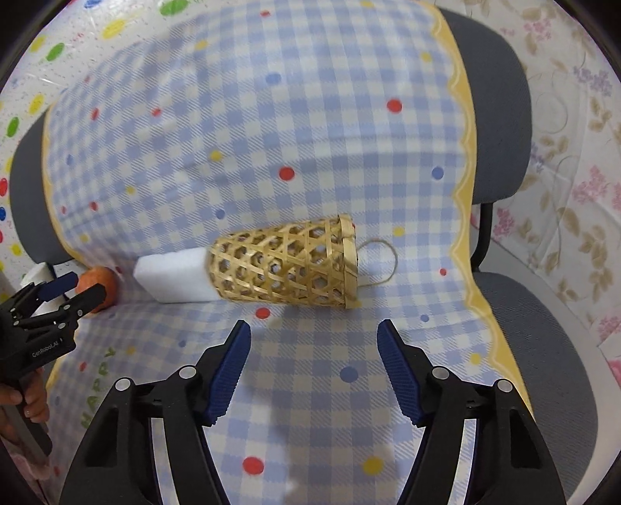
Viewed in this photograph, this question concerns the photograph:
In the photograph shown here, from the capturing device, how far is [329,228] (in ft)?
0.65

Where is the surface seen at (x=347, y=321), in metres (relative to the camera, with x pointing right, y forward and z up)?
(0.033, 0.227, -0.055)

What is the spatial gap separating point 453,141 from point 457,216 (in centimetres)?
9.0

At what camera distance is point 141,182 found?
0.20 metres

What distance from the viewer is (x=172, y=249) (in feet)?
0.83

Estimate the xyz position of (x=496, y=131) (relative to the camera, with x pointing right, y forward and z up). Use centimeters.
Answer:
(20.9, 18.1, 15.2)

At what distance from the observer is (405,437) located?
5.24 inches

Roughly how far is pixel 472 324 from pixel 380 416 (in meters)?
0.13

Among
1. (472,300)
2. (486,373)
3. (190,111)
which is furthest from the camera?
(472,300)

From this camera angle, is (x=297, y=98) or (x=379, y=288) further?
(x=379, y=288)

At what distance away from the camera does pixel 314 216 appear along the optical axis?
0.826 feet

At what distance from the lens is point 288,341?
8.17 inches

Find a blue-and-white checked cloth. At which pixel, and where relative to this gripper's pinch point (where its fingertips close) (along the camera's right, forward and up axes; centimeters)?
(330,128), offset (1.5, 6.9, 16.4)

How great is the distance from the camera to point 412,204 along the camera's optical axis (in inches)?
9.48

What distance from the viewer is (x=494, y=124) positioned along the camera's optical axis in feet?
0.58

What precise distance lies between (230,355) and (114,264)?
332mm

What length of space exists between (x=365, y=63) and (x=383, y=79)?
24mm

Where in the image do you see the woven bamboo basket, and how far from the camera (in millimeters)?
(287, 266), 194 millimeters

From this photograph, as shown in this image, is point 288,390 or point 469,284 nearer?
point 288,390
